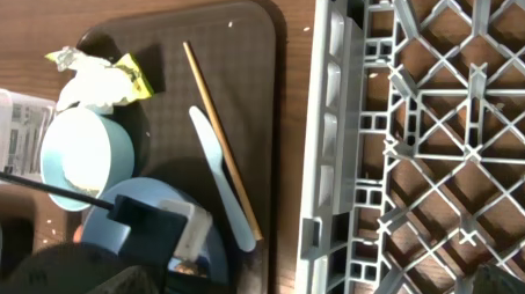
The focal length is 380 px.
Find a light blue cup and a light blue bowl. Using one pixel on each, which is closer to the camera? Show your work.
Light blue cup: at (87, 138), depth ≈ 45.2 cm
Light blue bowl: at (104, 232), depth ≈ 40.7 cm
Comparison: 40.7 < 45.2
Closer to the camera: light blue bowl
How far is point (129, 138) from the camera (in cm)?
46.0
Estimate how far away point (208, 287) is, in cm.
32.3
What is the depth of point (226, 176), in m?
0.404
